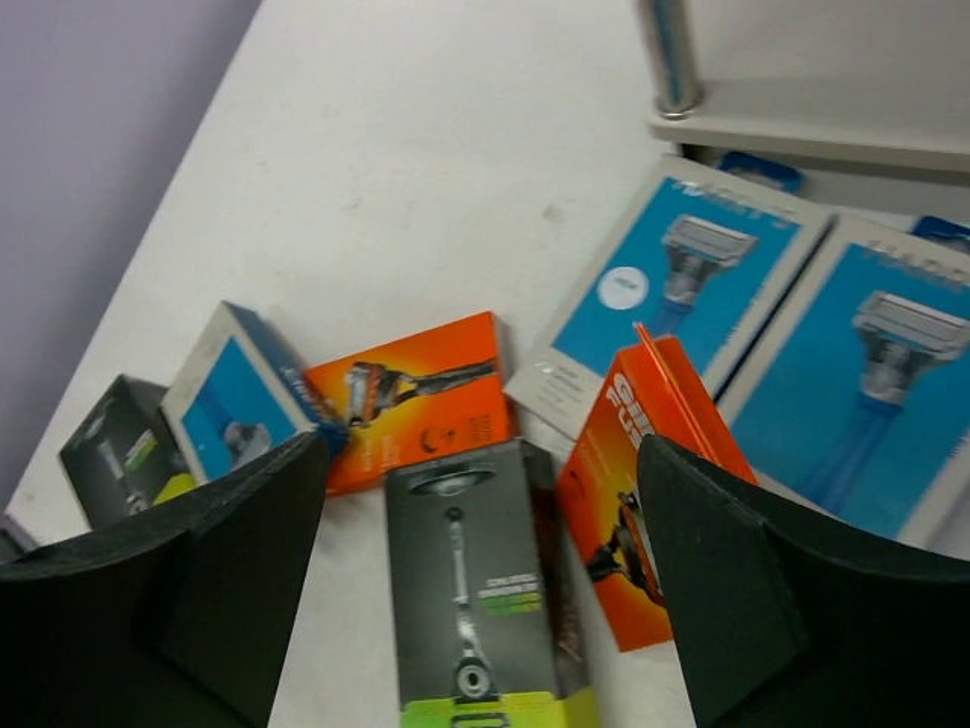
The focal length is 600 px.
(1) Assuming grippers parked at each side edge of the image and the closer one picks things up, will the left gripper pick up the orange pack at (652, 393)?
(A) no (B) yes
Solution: A
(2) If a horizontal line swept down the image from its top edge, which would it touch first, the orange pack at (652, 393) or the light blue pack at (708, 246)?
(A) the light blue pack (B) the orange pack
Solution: A
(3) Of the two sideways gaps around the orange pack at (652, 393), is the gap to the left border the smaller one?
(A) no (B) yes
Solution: A
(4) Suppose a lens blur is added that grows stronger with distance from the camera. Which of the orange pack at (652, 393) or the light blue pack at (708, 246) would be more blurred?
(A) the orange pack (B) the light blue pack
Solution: B
